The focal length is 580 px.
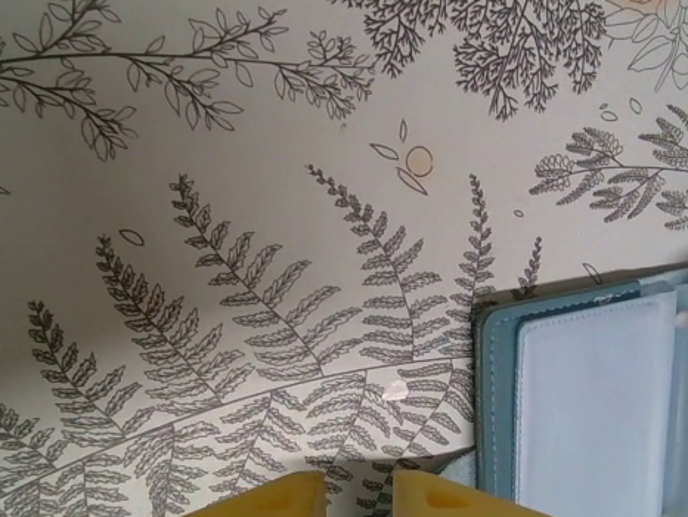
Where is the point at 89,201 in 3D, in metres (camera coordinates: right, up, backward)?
(-0.050, 0.011, -0.114)

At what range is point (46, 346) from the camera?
11.4 cm

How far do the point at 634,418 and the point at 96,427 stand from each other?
151mm

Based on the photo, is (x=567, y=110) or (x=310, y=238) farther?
(x=567, y=110)

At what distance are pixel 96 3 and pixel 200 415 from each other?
0.283 ft

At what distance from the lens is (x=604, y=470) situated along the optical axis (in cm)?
17.1

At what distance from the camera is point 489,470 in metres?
0.156

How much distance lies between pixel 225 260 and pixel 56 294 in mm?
34

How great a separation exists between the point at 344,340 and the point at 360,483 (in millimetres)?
40

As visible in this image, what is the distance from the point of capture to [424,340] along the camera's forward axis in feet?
0.488

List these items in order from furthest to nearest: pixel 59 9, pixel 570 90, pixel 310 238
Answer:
1. pixel 570 90
2. pixel 310 238
3. pixel 59 9

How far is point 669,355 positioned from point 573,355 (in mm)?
40

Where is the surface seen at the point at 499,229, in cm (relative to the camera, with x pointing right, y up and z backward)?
(4.1, 0.8, -15.3)

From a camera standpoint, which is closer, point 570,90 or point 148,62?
point 148,62

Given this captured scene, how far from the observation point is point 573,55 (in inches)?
6.05

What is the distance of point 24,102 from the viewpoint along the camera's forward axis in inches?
4.21

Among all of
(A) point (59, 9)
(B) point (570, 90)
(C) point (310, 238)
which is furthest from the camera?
(B) point (570, 90)

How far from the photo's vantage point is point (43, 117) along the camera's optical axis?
10.9 cm

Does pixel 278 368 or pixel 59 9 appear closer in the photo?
pixel 59 9

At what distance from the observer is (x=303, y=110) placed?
128mm

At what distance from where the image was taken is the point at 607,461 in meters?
0.171

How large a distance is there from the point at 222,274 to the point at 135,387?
0.100 ft

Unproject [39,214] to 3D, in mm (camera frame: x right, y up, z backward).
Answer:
(-58, 8, -110)
